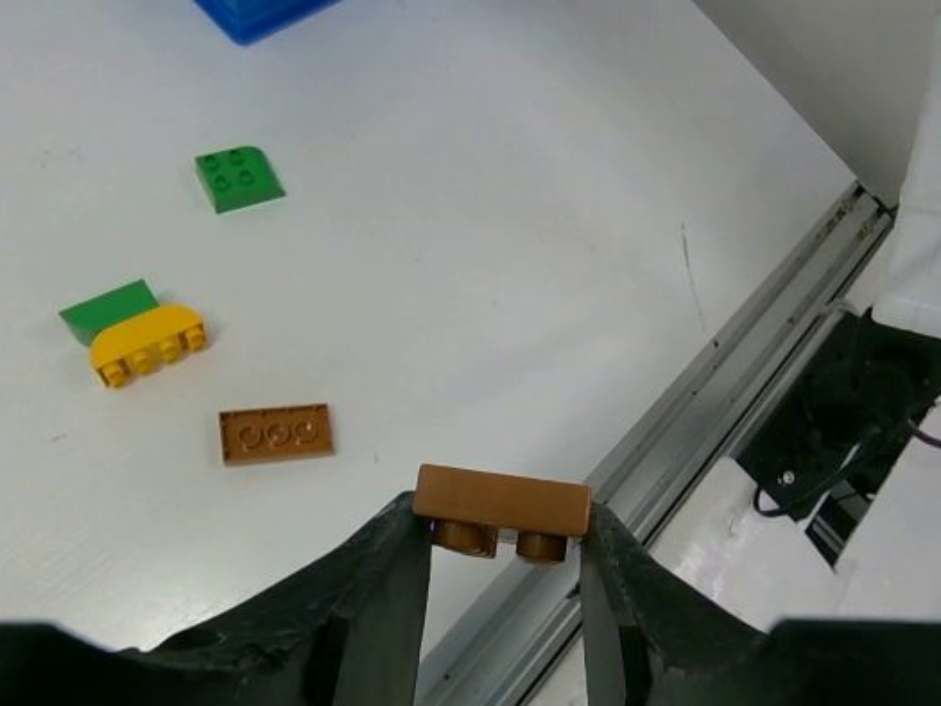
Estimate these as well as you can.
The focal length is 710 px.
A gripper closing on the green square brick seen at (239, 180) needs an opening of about 0.04 m.
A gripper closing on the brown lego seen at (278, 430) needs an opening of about 0.03 m.
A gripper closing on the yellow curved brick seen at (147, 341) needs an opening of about 0.03 m.
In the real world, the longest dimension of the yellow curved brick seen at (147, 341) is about 0.06 m.
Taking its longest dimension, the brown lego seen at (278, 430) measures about 0.06 m.
